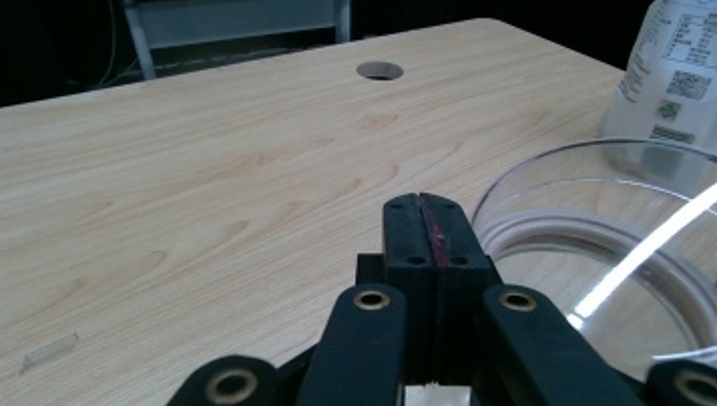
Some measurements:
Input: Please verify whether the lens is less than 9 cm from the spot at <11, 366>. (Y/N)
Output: N
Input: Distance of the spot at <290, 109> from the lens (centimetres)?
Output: 39 cm
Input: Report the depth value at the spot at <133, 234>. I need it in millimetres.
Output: 266 mm
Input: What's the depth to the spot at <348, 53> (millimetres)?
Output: 494 mm
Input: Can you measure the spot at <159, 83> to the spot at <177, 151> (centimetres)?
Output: 12 cm
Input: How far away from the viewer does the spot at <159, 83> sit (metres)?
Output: 0.42 m
